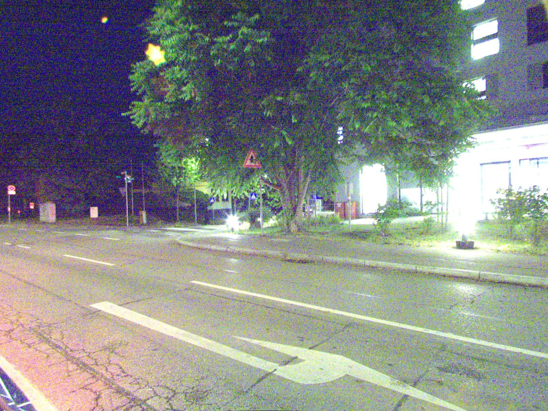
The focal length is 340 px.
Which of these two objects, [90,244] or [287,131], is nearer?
[287,131]

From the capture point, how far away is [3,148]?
3621 centimetres

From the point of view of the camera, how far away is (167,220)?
3784 centimetres

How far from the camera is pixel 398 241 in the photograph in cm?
986

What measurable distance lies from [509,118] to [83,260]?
2018cm

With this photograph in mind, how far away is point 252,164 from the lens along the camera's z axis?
12.3m

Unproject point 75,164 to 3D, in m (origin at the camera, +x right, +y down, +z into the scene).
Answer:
(-18.30, -3.69, 31.17)

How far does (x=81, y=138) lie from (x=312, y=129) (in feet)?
83.5

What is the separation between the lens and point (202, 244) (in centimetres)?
1135

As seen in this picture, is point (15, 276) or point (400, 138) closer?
point (15, 276)

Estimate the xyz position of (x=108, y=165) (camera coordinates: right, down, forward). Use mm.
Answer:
(-15261, -3609, 31128)

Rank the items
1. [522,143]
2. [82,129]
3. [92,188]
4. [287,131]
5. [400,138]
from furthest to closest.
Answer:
[92,188]
[82,129]
[522,143]
[400,138]
[287,131]

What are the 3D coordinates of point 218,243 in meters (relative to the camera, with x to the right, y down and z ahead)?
(-1.83, 1.22, 11.27)

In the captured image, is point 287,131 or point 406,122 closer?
point 406,122

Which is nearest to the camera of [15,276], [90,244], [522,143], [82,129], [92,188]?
[15,276]

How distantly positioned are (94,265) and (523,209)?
11.9m

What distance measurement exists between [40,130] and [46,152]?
2.03m

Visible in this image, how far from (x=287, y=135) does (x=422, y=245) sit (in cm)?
463

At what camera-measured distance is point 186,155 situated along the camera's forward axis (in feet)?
44.4

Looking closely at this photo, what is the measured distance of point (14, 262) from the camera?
8880 mm

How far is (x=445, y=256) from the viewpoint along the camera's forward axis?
306 inches

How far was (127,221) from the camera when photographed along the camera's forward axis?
32395mm

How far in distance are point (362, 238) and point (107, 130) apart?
89.7 ft
